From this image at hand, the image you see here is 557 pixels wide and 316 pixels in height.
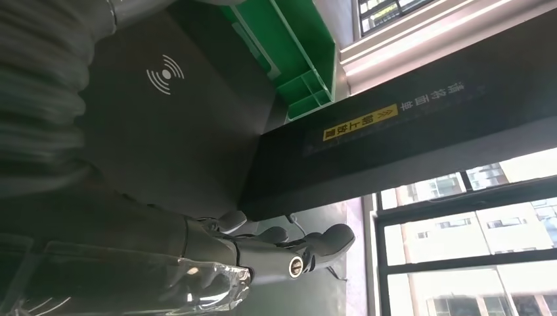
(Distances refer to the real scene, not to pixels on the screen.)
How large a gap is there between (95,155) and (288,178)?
0.19 metres

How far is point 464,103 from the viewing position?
25.0 cm

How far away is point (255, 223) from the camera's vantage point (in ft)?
1.22

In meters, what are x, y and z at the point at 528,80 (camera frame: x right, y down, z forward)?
(0.203, -0.066, 0.227)

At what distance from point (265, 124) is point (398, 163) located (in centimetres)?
25.8

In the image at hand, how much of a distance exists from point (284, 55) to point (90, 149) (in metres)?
0.37

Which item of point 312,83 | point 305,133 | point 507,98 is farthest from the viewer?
point 312,83

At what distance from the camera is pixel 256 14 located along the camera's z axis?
1.548 ft

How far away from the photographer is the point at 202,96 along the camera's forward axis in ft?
1.19

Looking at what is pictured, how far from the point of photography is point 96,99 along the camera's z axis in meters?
0.24

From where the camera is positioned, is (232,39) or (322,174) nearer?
(322,174)

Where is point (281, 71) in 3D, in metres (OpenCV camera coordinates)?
(0.007, -0.169, 0.530)

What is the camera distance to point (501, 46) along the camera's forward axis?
0.27 meters

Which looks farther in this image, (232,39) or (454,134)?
(232,39)

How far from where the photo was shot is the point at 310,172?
1.026ft

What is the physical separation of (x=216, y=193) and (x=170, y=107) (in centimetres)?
10.9

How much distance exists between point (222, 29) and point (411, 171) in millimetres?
366

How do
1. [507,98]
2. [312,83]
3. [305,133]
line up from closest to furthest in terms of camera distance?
[507,98] → [305,133] → [312,83]

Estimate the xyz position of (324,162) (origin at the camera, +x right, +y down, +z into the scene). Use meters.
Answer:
(0.052, 0.001, 0.310)

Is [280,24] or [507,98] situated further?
[280,24]

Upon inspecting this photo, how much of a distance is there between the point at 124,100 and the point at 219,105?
0.454ft

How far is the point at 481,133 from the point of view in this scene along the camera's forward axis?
0.22 m

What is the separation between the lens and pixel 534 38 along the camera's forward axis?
9.78 inches
